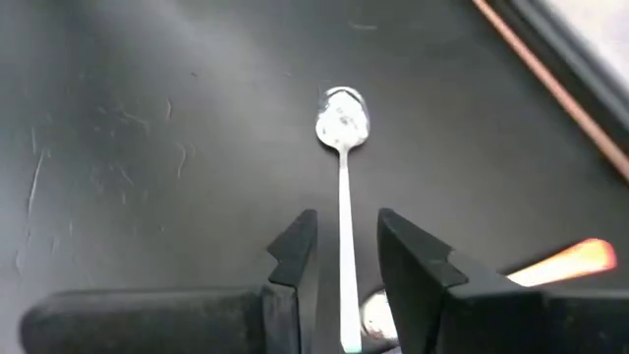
Estimate how far from the lens the surface at (213,101) is. (in metres)
=> 0.239 metres
Estimate how far from the lens the surface at (328,67) is. (in metres)
=> 0.242 metres
Estimate how far from the lens the surface at (333,297) is. (in metres)
=> 0.212 metres
